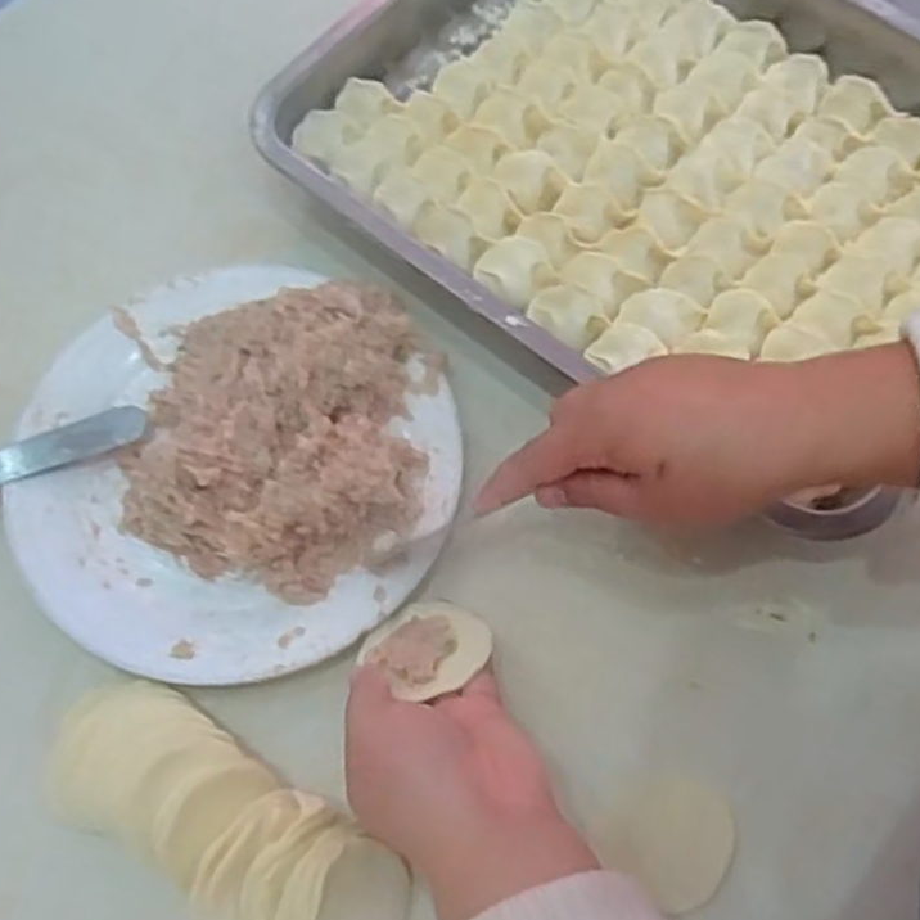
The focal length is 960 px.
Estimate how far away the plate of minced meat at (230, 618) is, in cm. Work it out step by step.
Edges: (0, 495), (462, 492)
Actual size ≈ 23.1 cm
Size in pixels = √((462 − 0)² + (495 − 492)²) = 462 px
Distance from the camera = focal length × actual size ÷ size in pixels = 960 × 23.1 ÷ 462 = 48.0 cm
